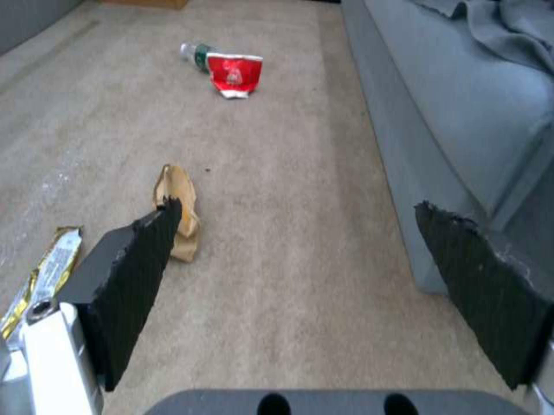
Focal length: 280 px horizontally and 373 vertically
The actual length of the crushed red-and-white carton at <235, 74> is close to 0.149 metres.
